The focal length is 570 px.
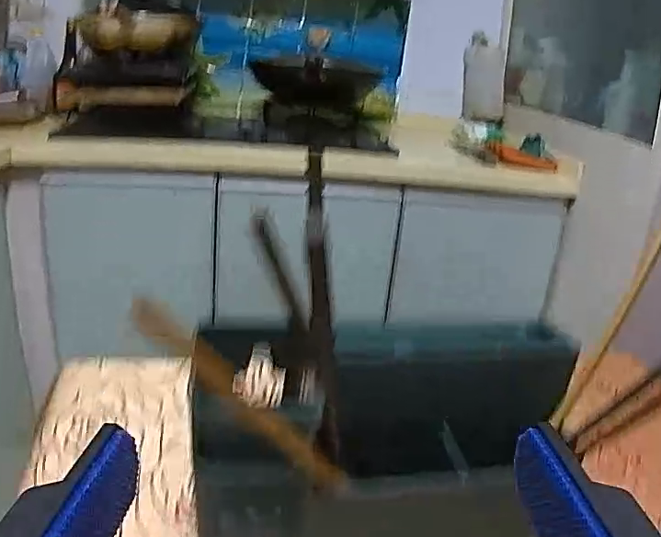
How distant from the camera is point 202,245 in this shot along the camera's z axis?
110.7 cm

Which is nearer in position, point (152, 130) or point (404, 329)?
point (404, 329)

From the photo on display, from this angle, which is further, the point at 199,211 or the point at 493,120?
the point at 493,120

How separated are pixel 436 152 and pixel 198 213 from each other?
558mm

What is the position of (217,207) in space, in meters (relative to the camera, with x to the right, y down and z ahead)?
(-0.219, -0.119, 1.082)

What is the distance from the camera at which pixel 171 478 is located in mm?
392

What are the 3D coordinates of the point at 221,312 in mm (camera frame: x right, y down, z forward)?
(-228, 91, 1168)

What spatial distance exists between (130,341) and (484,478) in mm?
1044

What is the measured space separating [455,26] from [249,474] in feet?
5.120

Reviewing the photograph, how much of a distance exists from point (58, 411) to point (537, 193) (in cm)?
101.3

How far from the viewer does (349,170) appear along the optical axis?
3.553 ft

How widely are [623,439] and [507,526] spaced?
0.883ft

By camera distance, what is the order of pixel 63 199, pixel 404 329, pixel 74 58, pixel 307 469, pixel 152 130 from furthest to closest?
1. pixel 74 58
2. pixel 152 130
3. pixel 63 199
4. pixel 404 329
5. pixel 307 469

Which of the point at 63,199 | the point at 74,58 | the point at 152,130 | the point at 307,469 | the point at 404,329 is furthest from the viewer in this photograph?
the point at 74,58

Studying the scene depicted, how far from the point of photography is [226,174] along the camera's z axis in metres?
1.063

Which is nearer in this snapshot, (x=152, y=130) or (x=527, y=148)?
(x=152, y=130)

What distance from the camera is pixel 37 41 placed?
4.332 ft

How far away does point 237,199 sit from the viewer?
1080 millimetres

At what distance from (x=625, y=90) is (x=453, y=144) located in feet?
1.626

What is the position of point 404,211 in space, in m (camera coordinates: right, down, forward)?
(0.147, -0.115, 1.126)

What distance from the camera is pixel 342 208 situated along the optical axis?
1.109 m

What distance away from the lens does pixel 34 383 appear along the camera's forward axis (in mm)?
1186

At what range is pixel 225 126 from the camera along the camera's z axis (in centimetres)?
122.7
